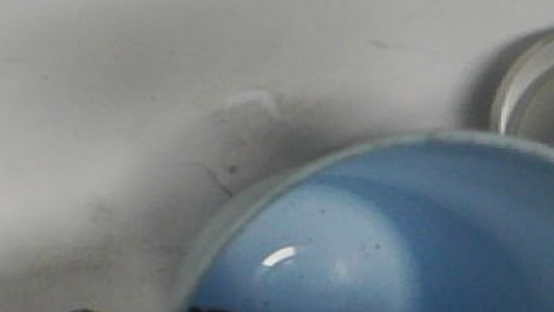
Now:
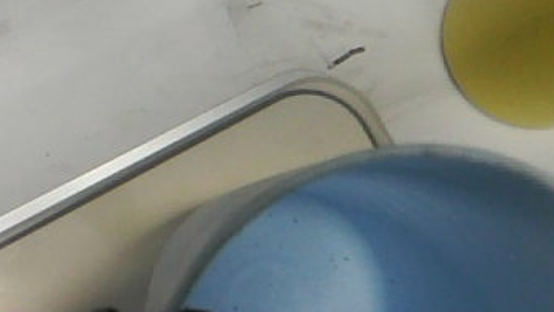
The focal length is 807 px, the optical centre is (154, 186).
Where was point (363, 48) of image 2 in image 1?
out of view
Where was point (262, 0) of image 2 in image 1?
out of view
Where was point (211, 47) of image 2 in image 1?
out of view
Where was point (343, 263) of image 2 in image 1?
moved
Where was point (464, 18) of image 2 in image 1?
out of view
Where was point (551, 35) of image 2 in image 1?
out of view
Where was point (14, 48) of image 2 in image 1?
out of view
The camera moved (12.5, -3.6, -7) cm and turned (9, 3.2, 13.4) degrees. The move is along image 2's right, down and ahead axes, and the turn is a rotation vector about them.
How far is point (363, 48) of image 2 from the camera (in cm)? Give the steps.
Match in image 1: out of view, so can't triangulate
Depth by eye ≈ 28.3 cm
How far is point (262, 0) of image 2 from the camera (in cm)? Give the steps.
Match in image 1: out of view, so can't triangulate
Depth by eye ≈ 28.1 cm
